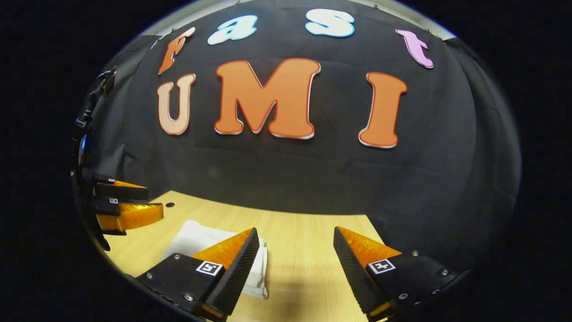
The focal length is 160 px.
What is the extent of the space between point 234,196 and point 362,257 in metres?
0.640

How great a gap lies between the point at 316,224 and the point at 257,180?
0.319 meters

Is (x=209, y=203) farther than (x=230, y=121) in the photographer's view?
Yes

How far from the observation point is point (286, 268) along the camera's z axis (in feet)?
1.123

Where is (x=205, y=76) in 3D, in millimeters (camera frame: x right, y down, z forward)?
(-323, -378, 452)

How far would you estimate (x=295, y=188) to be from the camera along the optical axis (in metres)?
0.591

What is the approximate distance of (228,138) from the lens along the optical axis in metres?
0.531

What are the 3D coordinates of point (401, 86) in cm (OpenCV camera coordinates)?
(41.6, -31.5, 37.5)

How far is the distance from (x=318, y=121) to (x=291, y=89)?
0.146m

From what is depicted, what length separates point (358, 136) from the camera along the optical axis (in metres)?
0.468

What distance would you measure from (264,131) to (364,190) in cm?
46.7

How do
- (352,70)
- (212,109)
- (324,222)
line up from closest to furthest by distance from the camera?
(352,70) < (212,109) < (324,222)

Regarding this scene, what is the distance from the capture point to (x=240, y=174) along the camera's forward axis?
58.8cm

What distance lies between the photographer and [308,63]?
39.8 centimetres

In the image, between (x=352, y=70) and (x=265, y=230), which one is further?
(x=265, y=230)

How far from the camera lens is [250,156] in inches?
21.63

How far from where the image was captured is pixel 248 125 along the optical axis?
0.501m

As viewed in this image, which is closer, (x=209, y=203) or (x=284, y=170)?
(x=284, y=170)

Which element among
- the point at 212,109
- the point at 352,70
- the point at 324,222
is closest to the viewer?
the point at 352,70

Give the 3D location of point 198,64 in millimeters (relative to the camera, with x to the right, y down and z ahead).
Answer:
(-379, -460, 439)

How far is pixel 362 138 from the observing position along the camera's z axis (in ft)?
1.533

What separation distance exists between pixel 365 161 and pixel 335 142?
0.464ft

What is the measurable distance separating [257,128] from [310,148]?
19.4 centimetres
